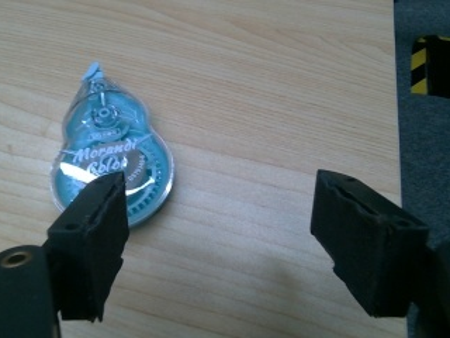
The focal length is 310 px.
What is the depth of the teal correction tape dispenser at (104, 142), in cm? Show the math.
Actual size ≈ 5.1 cm
Edges: (64, 132), (172, 159)
Size in the image = √((172 − 64)² + (159 − 132)²) = 111 px
Distance from the camera = focal length × actual size ÷ size in the image = 310 × 5.1 ÷ 111 = 14.2 cm
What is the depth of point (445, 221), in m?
0.826
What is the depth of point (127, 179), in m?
0.124
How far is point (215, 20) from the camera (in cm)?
20.5
